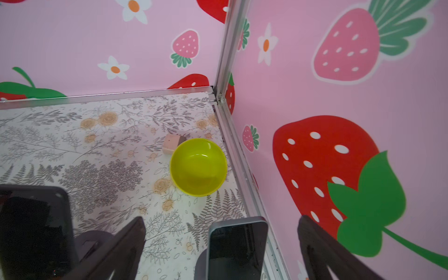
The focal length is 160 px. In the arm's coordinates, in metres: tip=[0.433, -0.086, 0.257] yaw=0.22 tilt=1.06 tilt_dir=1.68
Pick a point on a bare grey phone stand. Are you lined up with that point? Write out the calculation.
Bare grey phone stand: pixel (201, 263)
Where the gripper would land if lowered vertically: (194, 239)
Error right in the image ≈ 0.015 m
Error up in the image ≈ -0.033 m
Image right, in the arm's axes = (cos(yaw), sin(yaw)) = (cos(0.22), sin(0.22)) = (0.976, 0.218)
Image up, in the arm's axes = (-sin(yaw), cos(yaw)) = (-0.218, 0.976)
Move = error right × image right + error up × image up = 0.015 × (0.976, 0.218) + (-0.033) × (-0.218, 0.976) = (0.022, -0.029) m
New position = tip + move = (0.433, -0.086) + (0.022, -0.029) = (0.455, -0.115) m
Distance to move = √(0.022² + (-0.029)²) = 0.036 m
Lined up (within 0.02 m)? 0.036 ≥ 0.02, so no
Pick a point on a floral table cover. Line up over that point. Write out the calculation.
Floral table cover: pixel (87, 148)
Where the gripper would land if lowered vertically: (194, 239)
Error right in the image ≈ -0.241 m
Error up in the image ≈ 0.155 m
Image right, in the arm's axes = (cos(yaw), sin(yaw)) = (cos(0.22), sin(0.22)) = (0.976, 0.218)
Image up, in the arm's axes = (-sin(yaw), cos(yaw)) = (-0.218, 0.976)
Move = error right × image right + error up × image up = -0.241 × (0.976, 0.218) + 0.155 × (-0.218, 0.976) = (-0.269, 0.099) m
New position = tip + move = (0.433, -0.086) + (-0.269, 0.099) = (0.164, 0.013) m
Distance to move = √((-0.269)² + 0.099²) = 0.287 m
Lined up already (within 0.02 m)? 0.287 ≥ 0.02, so no
